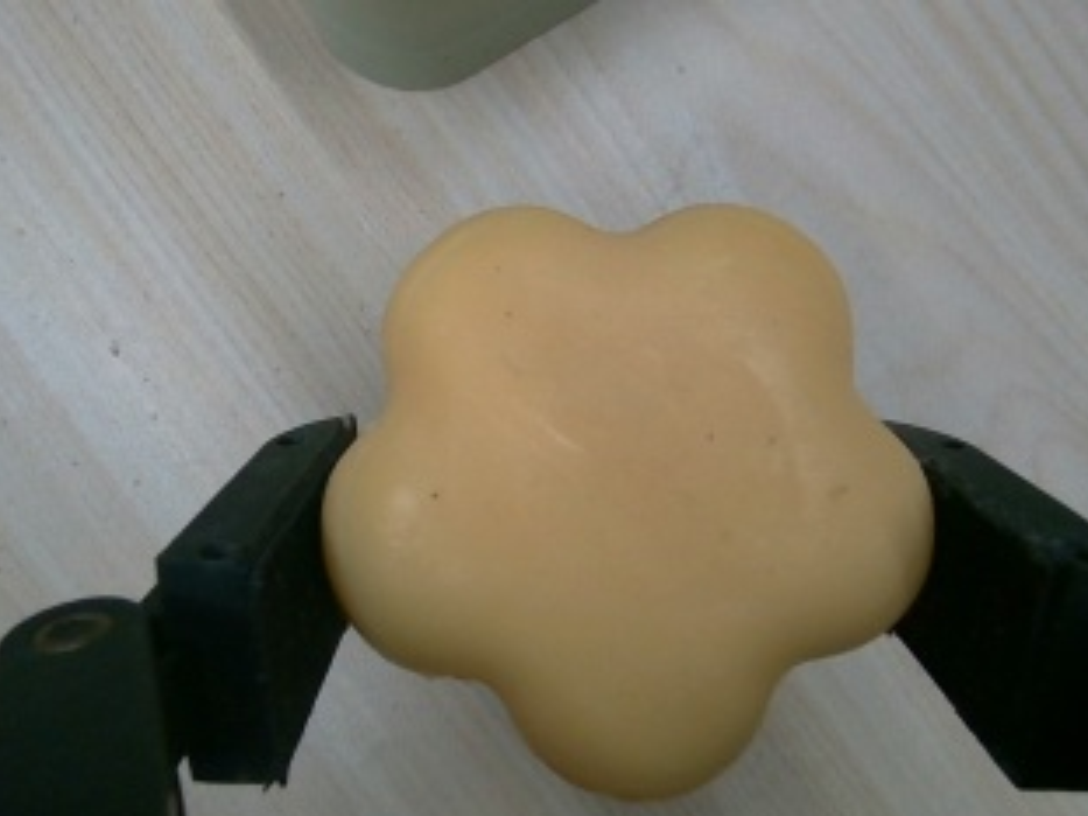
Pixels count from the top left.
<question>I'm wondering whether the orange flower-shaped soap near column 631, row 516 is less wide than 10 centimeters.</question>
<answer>yes</answer>
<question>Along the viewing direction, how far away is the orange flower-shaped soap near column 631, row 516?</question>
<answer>6.9 centimeters</answer>
